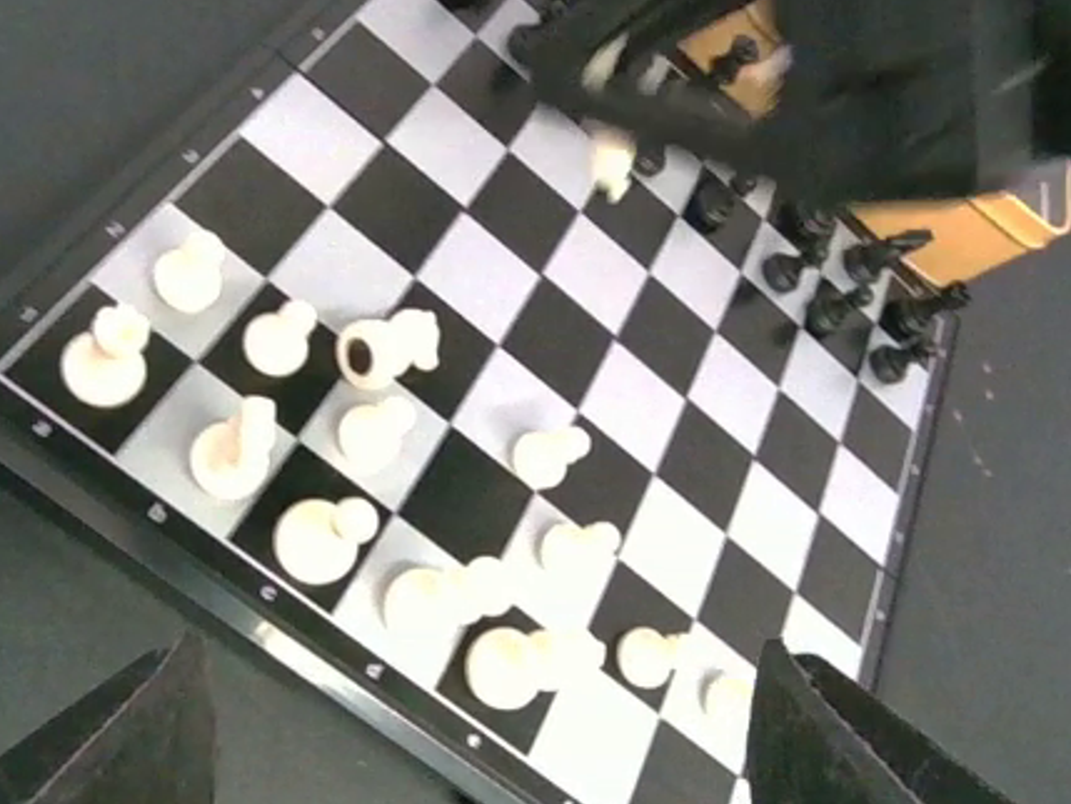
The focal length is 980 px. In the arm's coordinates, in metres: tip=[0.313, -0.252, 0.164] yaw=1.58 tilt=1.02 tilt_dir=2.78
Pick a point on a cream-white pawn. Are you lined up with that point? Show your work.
Cream-white pawn: at (103, 360)
Going straight down, the gripper lands at: (137, 786)
Error right in the picture ~ -0.027 m
Error up in the picture ~ 0.087 m
Picture right, in the arm's axes = (cos(yaw), sin(yaw)) = (cos(1.58), sin(1.58)) = (-0.009, 1.000)
Picture up, in the arm's axes = (-sin(yaw), cos(yaw)) = (-1.000, -0.009)
Move = error right * picture right + error up * picture up = -0.027 * (-0.009, 1.000) + 0.087 * (-1.000, -0.009) = (-0.087, -0.028) m
Target = tip + move = (0.313, -0.252) + (-0.087, -0.028) = (0.226, -0.280) m
Distance to move = sqrt((-0.087)**2 + (-0.028)**2) = 0.091 m
Lined up (within 0.02 m)? 0.091 >= 0.02, so no
